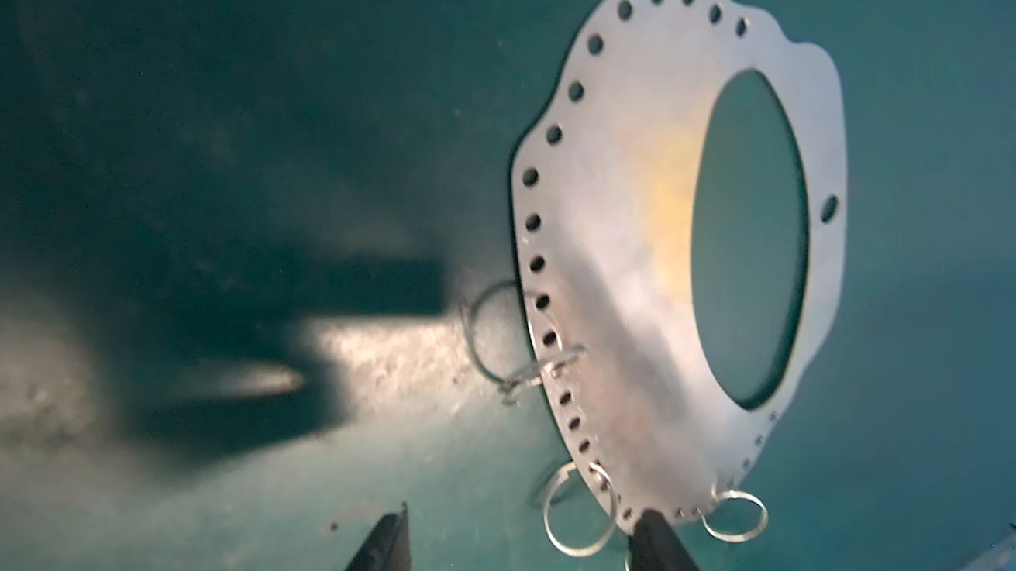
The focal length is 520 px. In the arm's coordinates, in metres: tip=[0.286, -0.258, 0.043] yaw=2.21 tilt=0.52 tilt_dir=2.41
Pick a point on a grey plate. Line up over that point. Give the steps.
Grey plate: pixel (608, 156)
Where the gripper would land: (441, 427)
Offset right in the image ≈ 0.043 m
Offset up in the image ≈ 0.056 m
Image right, in the arm's axes = (cos(yaw), sin(yaw)) = (cos(2.21), sin(2.21)) = (-0.597, 0.803)
Image up, in the arm's axes = (-sin(yaw), cos(yaw)) = (-0.803, -0.597)
Move = offset right × image right + offset up × image up = 0.043 × (-0.597, 0.803) + 0.056 × (-0.803, -0.597) = (-0.071, 0.001) m
New position = tip + move = (0.286, -0.258) + (-0.071, 0.001) = (0.215, -0.257) m
Distance to move = √((-0.071)² + 0.001²) = 0.071 m
Lined up already (within 0.02 m)? 0.071 ≥ 0.02, so no
